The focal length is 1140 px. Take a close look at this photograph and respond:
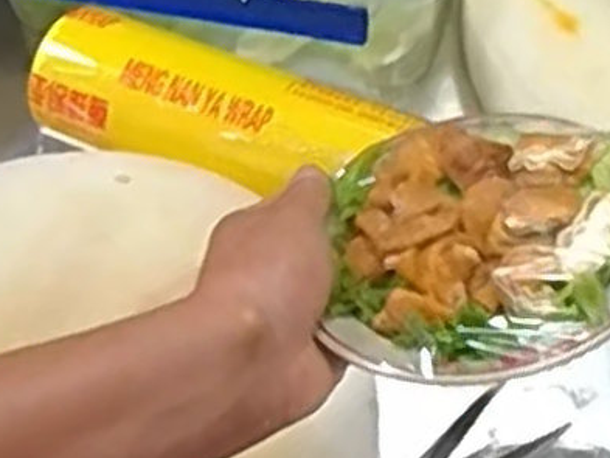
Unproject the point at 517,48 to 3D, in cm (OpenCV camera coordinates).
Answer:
(13.6, -11.5, 71.6)

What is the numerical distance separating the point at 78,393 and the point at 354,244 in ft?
0.437

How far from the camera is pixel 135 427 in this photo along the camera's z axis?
1.243ft

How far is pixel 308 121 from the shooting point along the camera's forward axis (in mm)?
688

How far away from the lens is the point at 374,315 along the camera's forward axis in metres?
0.437

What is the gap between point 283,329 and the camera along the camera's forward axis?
15.91 inches

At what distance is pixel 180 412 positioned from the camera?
0.383 m

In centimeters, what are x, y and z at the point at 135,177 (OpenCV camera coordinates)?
(-10.1, -3.1, 68.7)

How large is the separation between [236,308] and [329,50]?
428mm

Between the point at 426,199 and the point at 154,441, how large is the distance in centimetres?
14.5

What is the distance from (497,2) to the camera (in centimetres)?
73.3

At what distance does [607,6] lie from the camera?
2.394 ft

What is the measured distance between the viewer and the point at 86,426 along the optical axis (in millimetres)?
375

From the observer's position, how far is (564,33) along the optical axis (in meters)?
0.720

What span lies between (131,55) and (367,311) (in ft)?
1.112

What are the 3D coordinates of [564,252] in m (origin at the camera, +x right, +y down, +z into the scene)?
(0.096, 0.008, 0.419)

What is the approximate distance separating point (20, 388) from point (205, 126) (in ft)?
1.106
